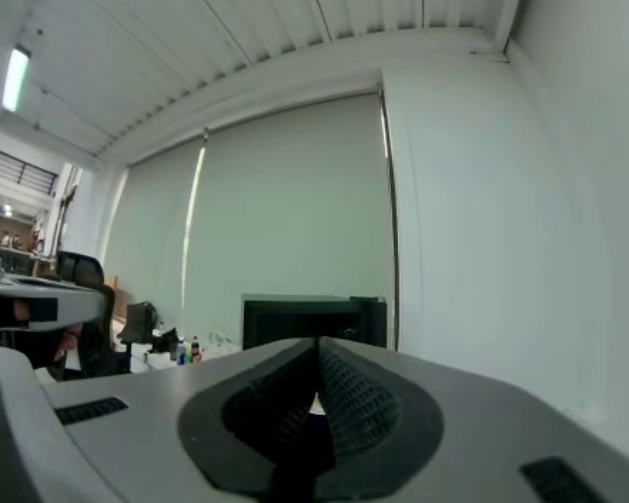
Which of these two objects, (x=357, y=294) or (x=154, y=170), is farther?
(x=154, y=170)

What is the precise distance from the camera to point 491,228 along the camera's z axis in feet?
3.316

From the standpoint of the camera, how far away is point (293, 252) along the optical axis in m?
1.575

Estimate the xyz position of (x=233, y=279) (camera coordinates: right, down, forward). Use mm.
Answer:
(-676, 244, 1731)

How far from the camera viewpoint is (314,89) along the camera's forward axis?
5.291ft

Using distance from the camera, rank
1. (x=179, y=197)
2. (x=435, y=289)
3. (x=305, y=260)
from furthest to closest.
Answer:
(x=179, y=197)
(x=305, y=260)
(x=435, y=289)

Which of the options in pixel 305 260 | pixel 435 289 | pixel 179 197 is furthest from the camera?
pixel 179 197

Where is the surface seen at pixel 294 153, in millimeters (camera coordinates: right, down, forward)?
(-171, -833, 1699)

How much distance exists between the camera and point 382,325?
683mm

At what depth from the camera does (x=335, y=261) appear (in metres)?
1.455

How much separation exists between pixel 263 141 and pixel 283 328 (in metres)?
1.793

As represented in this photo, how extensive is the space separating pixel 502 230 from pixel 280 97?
207.7 centimetres

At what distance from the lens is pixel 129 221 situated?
2.530 m

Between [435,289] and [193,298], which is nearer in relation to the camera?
[435,289]

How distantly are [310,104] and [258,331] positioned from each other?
6.423 feet

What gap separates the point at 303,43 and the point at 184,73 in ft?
4.312

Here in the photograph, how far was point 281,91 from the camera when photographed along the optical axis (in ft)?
5.442

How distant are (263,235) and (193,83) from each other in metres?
1.989

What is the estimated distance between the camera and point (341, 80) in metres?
1.493

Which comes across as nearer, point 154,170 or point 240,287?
point 240,287

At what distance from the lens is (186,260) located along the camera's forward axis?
1.969 meters

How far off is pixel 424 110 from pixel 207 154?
7.075 feet

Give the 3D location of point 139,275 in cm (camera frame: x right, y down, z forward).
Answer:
(-220.5, 34.7, 228.0)
